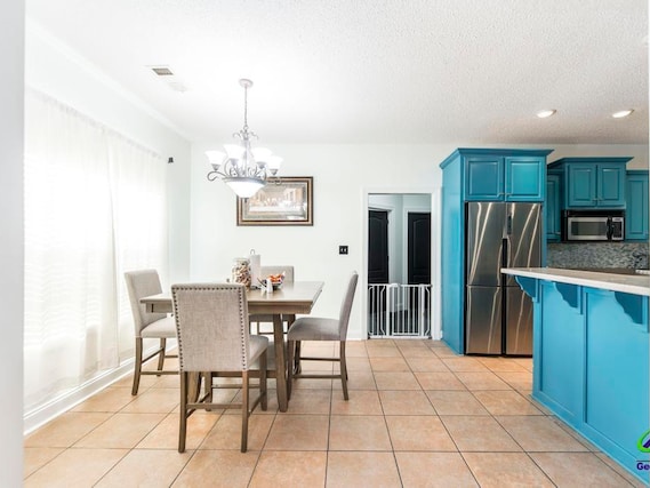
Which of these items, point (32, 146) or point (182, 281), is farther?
point (182, 281)

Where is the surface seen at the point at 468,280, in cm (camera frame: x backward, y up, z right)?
(-359, -40, 159)

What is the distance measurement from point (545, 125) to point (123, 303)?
14.9 feet

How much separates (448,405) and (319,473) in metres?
1.19

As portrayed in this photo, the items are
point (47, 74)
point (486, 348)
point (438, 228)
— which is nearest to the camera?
point (47, 74)

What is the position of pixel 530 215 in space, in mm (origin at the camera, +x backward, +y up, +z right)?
(-3482, 308, 2224)

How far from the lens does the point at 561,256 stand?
4044 mm

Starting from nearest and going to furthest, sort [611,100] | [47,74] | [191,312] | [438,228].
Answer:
[191,312] → [47,74] → [611,100] → [438,228]

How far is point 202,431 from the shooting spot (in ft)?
7.05

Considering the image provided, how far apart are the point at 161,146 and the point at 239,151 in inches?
62.5

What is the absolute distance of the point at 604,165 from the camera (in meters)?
3.74

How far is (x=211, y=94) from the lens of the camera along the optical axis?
9.65ft

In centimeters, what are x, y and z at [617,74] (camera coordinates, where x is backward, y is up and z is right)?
(-241, 128, 222)

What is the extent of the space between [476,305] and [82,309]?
3.60 metres

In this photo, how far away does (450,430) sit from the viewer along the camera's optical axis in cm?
208

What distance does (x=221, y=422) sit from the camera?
2261 millimetres

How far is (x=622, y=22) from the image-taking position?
6.09 feet

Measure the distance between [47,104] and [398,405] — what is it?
316 cm

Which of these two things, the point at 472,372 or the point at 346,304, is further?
the point at 472,372

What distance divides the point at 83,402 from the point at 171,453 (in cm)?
114

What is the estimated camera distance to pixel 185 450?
194 centimetres

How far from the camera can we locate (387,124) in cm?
353

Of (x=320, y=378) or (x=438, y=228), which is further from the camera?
(x=438, y=228)
